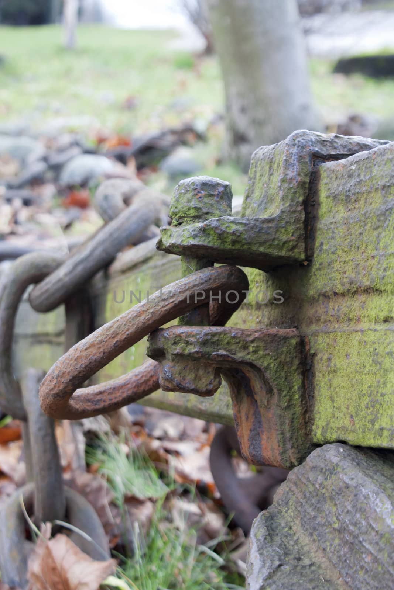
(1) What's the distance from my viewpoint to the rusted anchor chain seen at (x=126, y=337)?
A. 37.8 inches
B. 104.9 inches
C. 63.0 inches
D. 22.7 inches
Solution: D
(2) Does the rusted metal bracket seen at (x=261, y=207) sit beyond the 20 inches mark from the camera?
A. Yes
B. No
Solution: A
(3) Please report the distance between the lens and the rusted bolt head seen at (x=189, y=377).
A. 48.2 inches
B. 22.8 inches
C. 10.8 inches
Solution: B
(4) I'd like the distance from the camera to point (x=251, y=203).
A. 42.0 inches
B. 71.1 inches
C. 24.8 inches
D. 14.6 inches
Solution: C
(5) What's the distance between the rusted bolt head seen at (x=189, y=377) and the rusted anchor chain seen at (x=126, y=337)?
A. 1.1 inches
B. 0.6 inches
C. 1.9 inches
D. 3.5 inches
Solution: C
